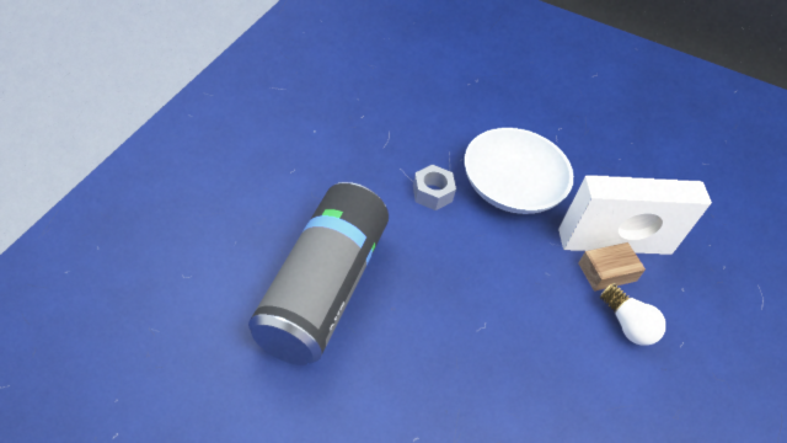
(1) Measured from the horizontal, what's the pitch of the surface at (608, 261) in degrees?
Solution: 0 degrees.
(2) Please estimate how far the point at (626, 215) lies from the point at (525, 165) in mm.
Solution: 113 millimetres.
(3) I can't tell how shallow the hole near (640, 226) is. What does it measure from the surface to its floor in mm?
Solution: 9 millimetres.
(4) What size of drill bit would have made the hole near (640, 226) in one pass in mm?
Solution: 34 millimetres.
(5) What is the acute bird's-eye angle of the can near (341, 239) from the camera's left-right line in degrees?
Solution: 69 degrees.
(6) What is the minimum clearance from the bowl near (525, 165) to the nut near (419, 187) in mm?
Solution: 11 millimetres.
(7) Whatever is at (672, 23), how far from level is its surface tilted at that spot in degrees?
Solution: 90 degrees.
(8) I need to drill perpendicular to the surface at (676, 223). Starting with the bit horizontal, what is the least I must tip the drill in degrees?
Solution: 0 degrees.
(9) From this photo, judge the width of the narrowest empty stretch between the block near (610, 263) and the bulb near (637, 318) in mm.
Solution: 5 millimetres.
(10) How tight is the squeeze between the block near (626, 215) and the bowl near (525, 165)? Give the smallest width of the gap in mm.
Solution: 10 millimetres.
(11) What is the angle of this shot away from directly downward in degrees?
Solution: 38 degrees.
